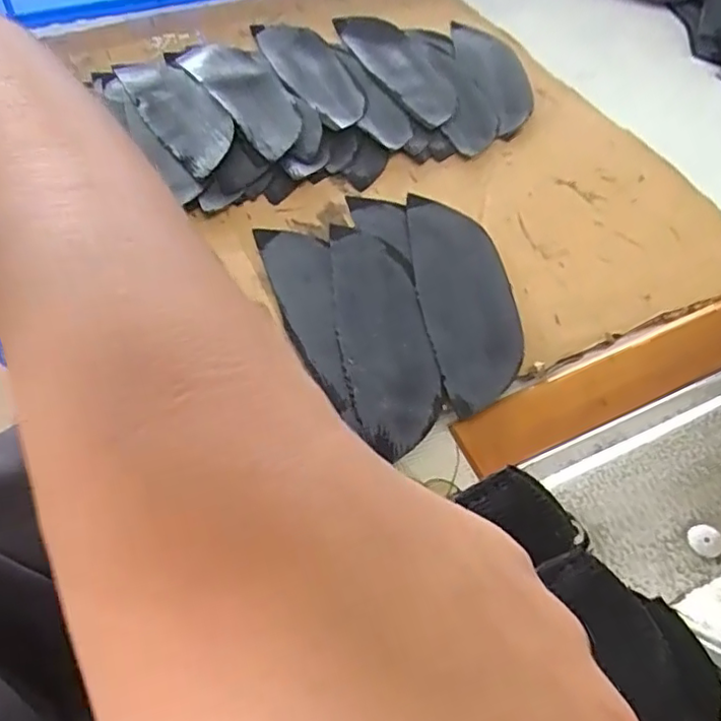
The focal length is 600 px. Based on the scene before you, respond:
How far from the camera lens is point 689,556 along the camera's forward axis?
0.225m

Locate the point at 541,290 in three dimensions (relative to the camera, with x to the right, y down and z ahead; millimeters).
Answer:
(94, -36, 316)

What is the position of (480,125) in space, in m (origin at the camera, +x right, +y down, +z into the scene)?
(0.077, -0.151, 0.391)

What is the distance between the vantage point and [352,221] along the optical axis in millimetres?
343

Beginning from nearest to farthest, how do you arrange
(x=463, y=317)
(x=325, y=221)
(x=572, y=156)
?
(x=463, y=317) < (x=325, y=221) < (x=572, y=156)

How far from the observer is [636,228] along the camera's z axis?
346 mm

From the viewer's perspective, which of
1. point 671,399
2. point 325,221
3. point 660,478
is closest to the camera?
point 660,478

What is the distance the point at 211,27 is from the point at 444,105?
181 millimetres

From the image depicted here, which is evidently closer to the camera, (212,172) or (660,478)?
(660,478)

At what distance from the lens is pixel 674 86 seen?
0.457 m

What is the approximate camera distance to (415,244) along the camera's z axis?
322mm

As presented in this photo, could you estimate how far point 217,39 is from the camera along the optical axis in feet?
1.420

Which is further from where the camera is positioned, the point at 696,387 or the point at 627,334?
the point at 627,334

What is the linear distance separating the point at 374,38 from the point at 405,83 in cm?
5.8

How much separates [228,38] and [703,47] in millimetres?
355

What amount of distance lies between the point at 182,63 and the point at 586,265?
296 millimetres

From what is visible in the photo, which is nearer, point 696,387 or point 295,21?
point 696,387

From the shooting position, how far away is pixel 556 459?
0.841 ft

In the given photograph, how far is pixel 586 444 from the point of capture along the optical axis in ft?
0.852

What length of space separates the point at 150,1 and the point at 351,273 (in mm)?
336

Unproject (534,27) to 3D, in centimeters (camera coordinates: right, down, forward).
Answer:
(14.3, -27.3, 50.5)

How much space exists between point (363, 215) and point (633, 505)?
203mm

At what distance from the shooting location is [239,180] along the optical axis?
34.6 cm
